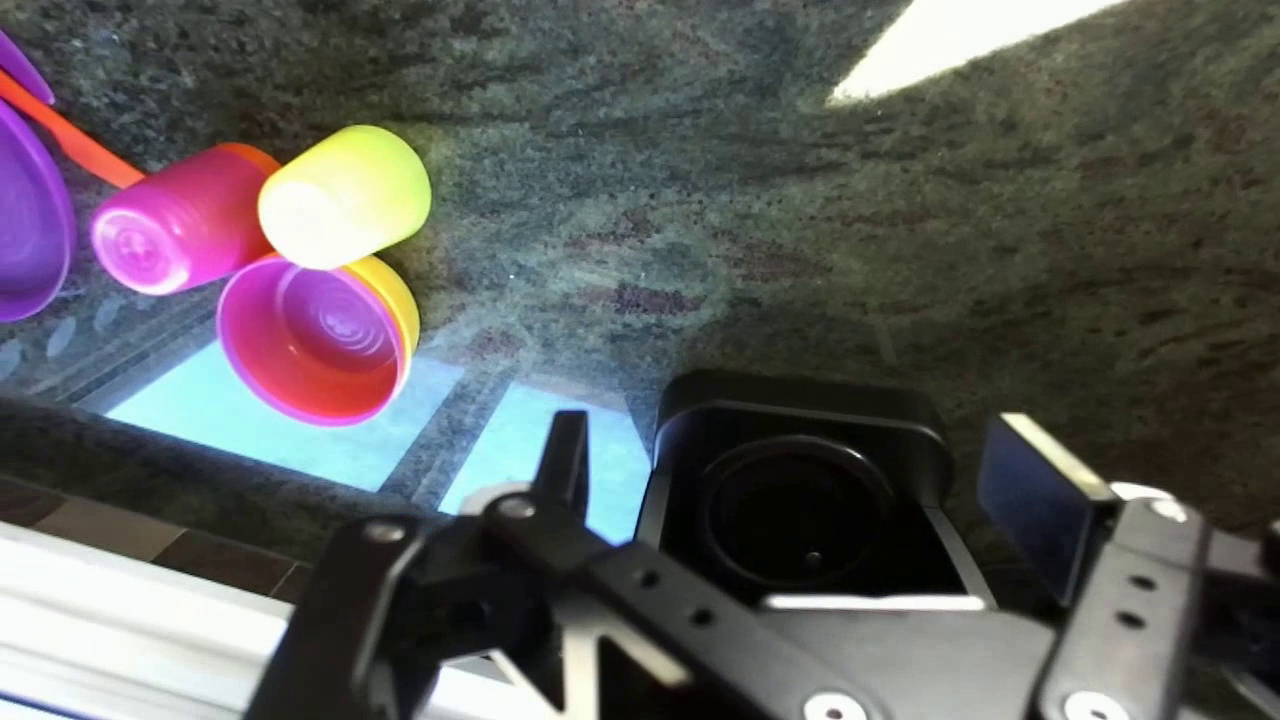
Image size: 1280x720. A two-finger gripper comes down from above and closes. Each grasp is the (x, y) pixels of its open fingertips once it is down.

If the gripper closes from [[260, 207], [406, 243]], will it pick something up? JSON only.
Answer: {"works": true}

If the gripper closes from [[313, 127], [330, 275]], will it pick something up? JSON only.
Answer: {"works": true}

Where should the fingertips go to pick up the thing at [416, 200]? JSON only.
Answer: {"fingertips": [[296, 135], [382, 266]]}

